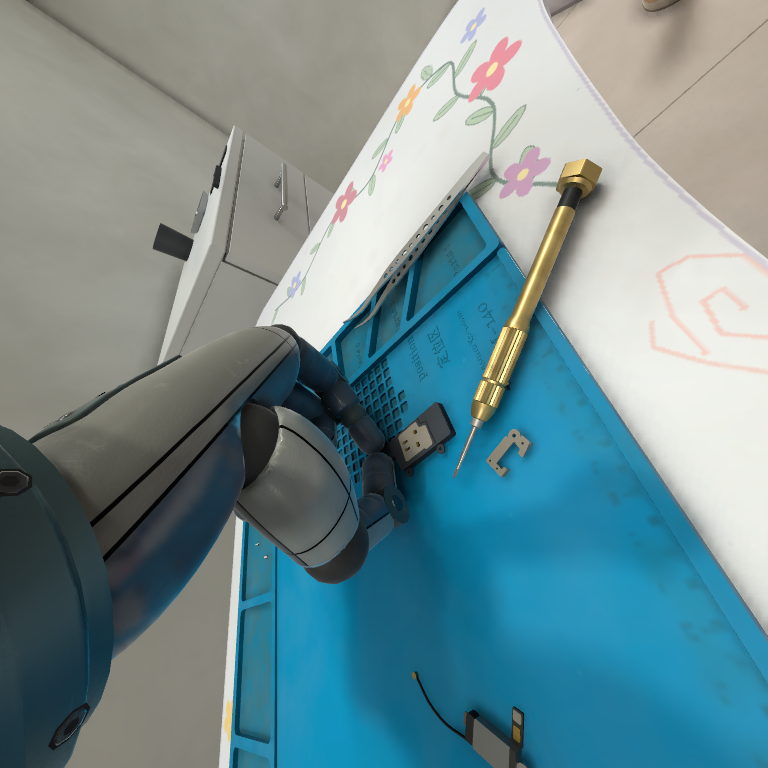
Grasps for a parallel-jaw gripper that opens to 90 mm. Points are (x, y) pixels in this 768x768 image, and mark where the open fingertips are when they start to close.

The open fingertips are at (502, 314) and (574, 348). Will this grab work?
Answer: Yes

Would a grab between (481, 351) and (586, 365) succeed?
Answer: No

